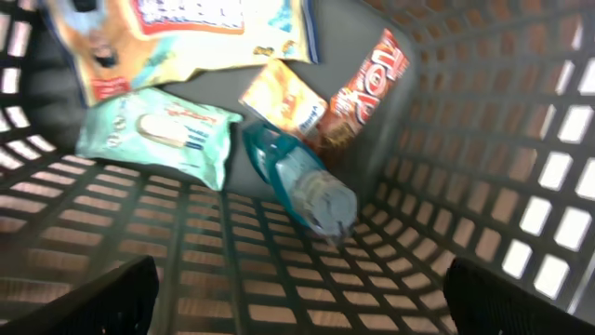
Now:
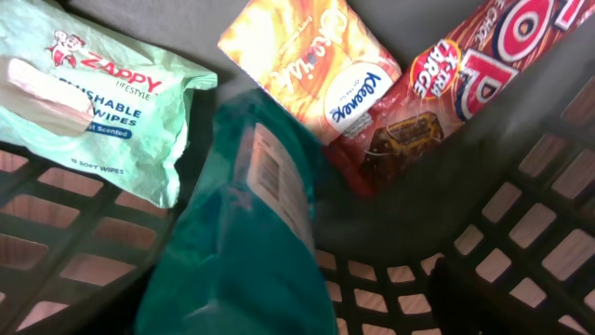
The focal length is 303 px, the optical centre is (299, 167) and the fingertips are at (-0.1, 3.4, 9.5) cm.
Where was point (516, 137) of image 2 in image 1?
[390, 132]
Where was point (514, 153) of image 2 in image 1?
[391, 140]
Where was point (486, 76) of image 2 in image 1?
[366, 103]
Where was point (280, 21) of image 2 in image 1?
[271, 86]
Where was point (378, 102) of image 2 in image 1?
[320, 121]
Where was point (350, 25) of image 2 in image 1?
[302, 86]
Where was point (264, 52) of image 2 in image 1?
[266, 100]
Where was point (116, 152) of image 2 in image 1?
[196, 157]
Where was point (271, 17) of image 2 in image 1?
[267, 84]
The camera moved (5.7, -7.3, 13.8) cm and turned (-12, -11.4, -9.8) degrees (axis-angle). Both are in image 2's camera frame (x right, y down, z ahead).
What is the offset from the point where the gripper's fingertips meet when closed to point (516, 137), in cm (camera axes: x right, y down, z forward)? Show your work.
Match in image 1: (390, 132)
Lens distortion: small
Without the rotation = (390, 132) rotated by (12, 11.4, 9.8) degrees = (478, 83)
Shift in y = 83 - 137 = -54 px
Pixels from centre = 83 - 167 = -84 px
Depth = (focal length * move down - pixels from centre * move ahead) / shift = (303 * (-7.3) - (-84) * 13.8) / (-54) = (-2211.9 - (-1159.2)) / (-54) = -1052.7 / (-54) = 19.5 cm
Right of the camera ~ 14.2 cm
Down from the camera ~ -2.0 cm
From the fingertips = (right, down, depth) - fingertips = (14.2, -2.0, 19.5) - (-0.1, 3.4, 9.5) = (14.3, -5.4, 10.0) cm
Would the fingertips close on that exact spot? no
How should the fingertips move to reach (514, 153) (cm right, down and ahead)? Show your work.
Match in image 1: (391, 140)
Lens distortion: small
Without the rotation = (391, 140) rotated by (12, 11.4, 9.8) degrees = (477, 93)
Shift in y = 93 - 153 = -60 px
Pixels from centre = 93 - 167 = -74 px
Depth = (focal length * move down - pixels from centre * move ahead) / shift = (303 * (-7.3) - (-74) * 13.8) / (-60) = (-2211.9 - (-1021.2)) / (-60) = -1190.7 / (-60) = 19.8 cm
Right of the camera ~ 14.2 cm
Down from the camera ~ -1.0 cm
From the fingertips = (right, down, depth) - fingertips = (14.2, -1.0, 19.8) - (-0.1, 3.4, 9.5) = (14.3, -4.4, 10.3) cm
Would the fingertips close on that exact spot? no
